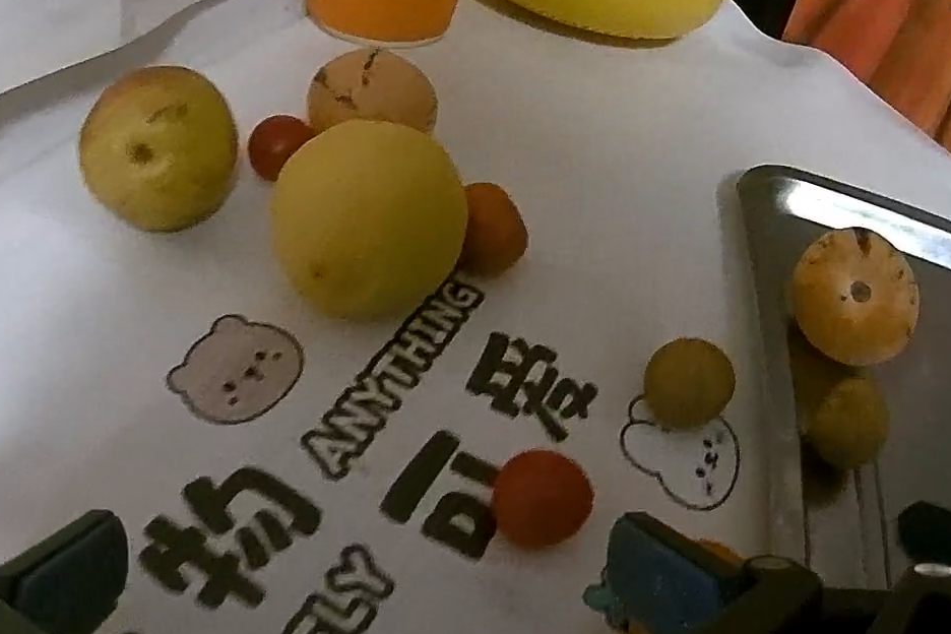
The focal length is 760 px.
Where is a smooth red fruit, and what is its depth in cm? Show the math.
Position in the image: (540, 494)
Edges: (492, 515), (588, 480)
Size in pixels = sqrt((588 - 492)^2 + (515 - 480)^2) = 102 px
Actual size: about 2.5 cm
Distance from the camera = focal length * actual size / size in pixels = 760 * 2.5 / 102 = 18.6 cm
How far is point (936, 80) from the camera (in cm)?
57.7
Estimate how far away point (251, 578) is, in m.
0.168
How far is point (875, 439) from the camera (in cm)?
19.3
